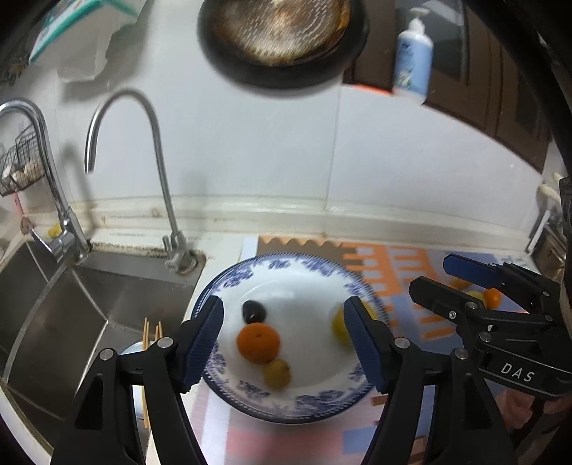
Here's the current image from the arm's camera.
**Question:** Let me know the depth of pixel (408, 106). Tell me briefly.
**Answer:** Roughly 0.243m.

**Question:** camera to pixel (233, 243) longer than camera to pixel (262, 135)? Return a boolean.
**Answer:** true

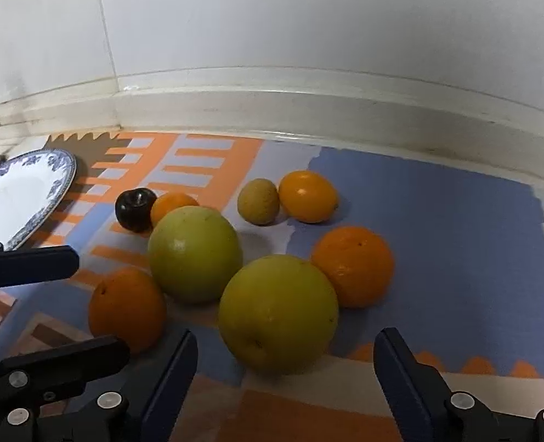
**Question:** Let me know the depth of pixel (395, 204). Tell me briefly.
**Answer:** Roughly 0.223m.

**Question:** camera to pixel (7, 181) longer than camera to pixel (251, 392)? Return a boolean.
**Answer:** true

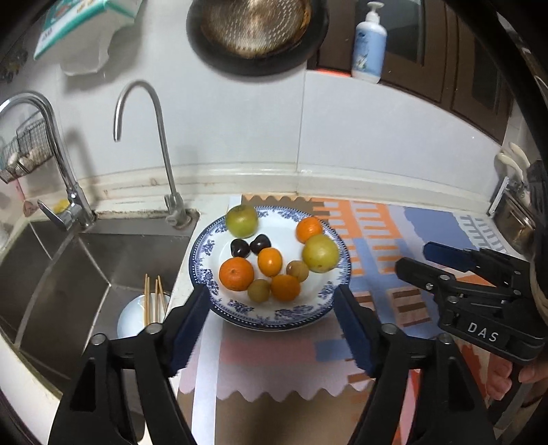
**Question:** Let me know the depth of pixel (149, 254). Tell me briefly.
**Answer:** Roughly 0.369m.

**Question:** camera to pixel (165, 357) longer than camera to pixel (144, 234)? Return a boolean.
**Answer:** false

